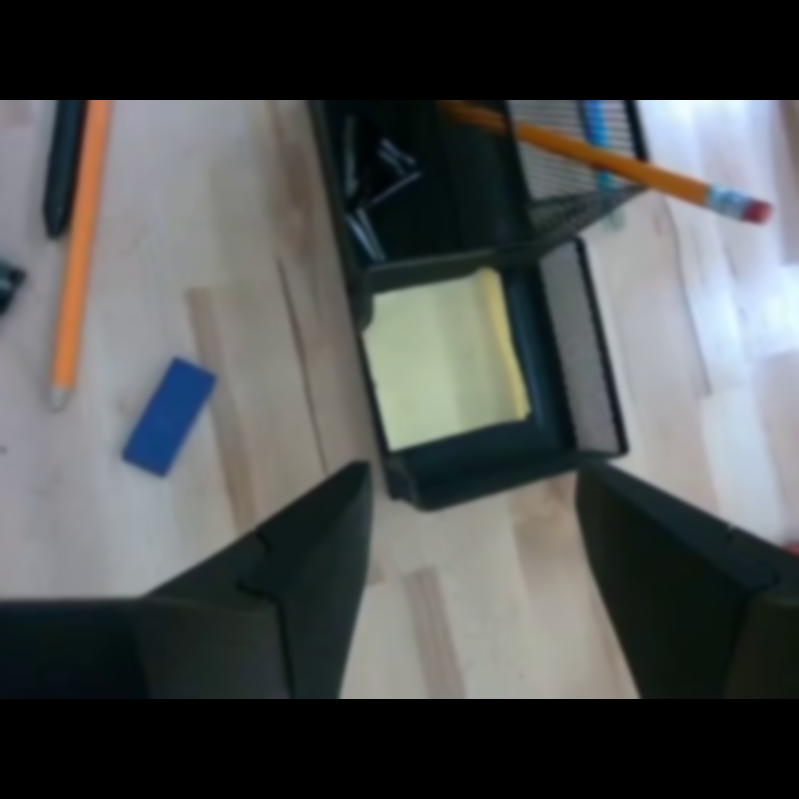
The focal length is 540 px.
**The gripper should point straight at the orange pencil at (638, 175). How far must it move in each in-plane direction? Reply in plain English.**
Roughly 56 mm to the right and 62 mm up.

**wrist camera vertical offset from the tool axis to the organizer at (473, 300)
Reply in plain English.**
Roughly 5 mm up.

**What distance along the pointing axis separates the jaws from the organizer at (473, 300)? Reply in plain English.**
I'd say 183 mm.

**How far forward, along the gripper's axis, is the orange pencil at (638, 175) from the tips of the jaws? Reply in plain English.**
About 98 mm, forward only.

